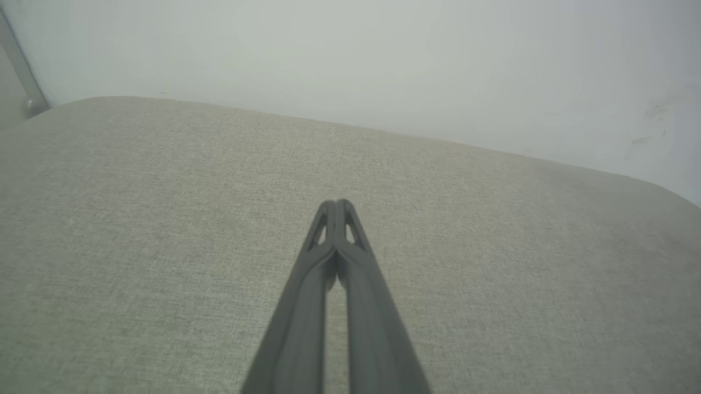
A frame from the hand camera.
[INFO] camera-to-point at [265, 163] distance (meters): 0.30
[INFO] straight-line distance the point at [141, 194] to the point at [541, 58] (meters): 0.69
[INFO] the point at [620, 77] vs the point at [141, 194] nearer: point at [141, 194]
